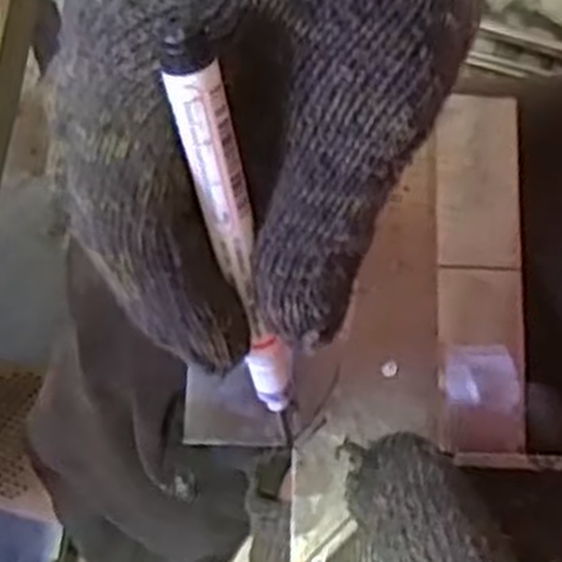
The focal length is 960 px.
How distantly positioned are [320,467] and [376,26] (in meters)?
0.130

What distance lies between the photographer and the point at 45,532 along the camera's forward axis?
2.325ft

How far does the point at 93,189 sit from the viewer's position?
206 millimetres

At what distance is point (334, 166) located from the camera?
215 mm

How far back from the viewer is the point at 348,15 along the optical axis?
20.5cm

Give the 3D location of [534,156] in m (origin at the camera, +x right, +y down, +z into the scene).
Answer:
(0.079, -0.039, 0.311)

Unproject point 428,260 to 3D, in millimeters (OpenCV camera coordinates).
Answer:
(45, -6, 297)

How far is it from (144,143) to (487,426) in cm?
14.3

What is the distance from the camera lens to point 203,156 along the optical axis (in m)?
0.206

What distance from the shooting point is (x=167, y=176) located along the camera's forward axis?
0.679 ft

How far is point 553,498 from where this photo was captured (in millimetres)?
288

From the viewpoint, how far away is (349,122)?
0.691 feet

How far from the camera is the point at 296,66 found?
0.208 meters

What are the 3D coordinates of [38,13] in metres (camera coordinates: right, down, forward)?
(-0.101, -0.111, 0.398)
